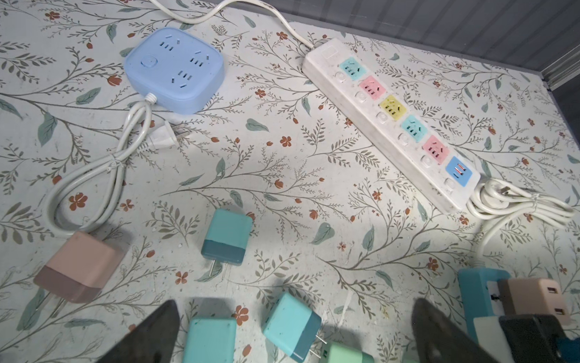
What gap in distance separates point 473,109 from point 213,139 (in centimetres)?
46.8

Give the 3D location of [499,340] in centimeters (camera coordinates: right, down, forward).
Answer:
(16.1, 11.4, 17.8)

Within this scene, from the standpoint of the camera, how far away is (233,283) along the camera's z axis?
24.7 centimetres

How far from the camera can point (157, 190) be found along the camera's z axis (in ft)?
0.869

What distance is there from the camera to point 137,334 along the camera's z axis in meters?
0.076

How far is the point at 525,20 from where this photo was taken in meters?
0.463

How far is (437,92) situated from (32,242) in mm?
592

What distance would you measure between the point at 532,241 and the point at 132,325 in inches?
20.77

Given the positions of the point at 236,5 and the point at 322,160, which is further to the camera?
the point at 236,5

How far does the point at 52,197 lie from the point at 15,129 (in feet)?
0.322

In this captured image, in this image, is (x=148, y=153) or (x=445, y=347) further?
(x=148, y=153)

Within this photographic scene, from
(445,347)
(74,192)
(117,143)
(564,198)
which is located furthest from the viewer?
(564,198)

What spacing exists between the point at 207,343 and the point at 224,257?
66mm

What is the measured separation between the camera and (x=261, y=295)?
248 mm

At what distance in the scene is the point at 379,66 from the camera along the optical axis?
0.421m

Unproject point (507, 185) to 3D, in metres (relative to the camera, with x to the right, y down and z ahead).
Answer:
(0.322, 0.005, 0.340)

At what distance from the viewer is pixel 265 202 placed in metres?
0.286

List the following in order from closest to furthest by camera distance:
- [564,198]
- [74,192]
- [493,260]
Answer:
[74,192] → [493,260] → [564,198]

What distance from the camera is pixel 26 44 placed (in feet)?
0.970

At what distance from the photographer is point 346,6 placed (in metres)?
0.444

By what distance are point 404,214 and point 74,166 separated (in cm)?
39.7

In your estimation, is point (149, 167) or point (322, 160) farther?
point (322, 160)

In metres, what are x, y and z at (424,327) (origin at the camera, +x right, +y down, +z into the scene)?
(0.049, 0.049, 0.085)
